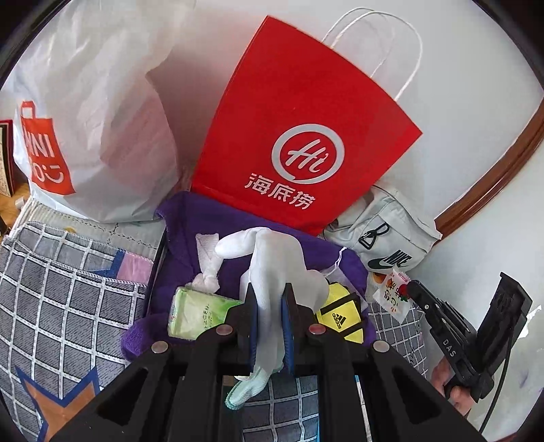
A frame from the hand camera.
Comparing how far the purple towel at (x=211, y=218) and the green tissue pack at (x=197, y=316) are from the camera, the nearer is the green tissue pack.
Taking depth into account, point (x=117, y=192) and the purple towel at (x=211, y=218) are 13.5 cm apart.
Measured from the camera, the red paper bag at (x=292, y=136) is 20.5 cm away.
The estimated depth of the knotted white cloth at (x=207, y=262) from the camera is 24.8 cm.
